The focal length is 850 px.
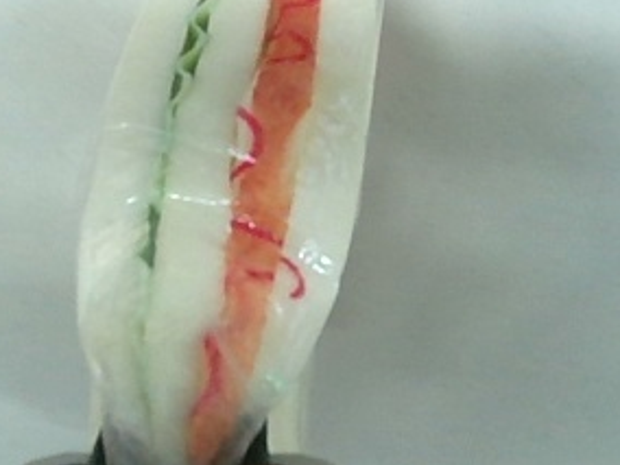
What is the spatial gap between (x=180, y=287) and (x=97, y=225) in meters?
0.017

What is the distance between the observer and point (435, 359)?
259mm

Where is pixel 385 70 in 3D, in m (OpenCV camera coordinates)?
(0.020, -0.043, 0.225)

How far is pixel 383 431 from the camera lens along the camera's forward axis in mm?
269

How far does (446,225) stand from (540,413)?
6.8 centimetres

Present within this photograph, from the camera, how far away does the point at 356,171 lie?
5.19 inches

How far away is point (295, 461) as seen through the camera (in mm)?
133

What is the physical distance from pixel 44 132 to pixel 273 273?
0.437 feet

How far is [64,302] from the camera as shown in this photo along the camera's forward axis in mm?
254

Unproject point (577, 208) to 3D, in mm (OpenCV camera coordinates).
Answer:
(74, -7, 240)

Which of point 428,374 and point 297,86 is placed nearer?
point 297,86

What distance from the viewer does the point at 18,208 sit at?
0.242 metres

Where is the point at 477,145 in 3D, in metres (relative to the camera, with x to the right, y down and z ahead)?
(0.045, -0.024, 0.233)

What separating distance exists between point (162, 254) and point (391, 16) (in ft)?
0.399

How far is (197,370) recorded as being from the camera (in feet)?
0.395

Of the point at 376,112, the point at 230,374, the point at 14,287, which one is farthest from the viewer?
the point at 14,287

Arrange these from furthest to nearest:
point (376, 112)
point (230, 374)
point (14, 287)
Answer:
point (14, 287), point (376, 112), point (230, 374)

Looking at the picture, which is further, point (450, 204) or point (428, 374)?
point (428, 374)

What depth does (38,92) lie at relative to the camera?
0.228 metres

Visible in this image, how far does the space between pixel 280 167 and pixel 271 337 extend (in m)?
0.026

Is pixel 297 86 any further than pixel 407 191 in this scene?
No

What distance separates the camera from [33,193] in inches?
9.45

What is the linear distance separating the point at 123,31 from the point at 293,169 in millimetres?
113
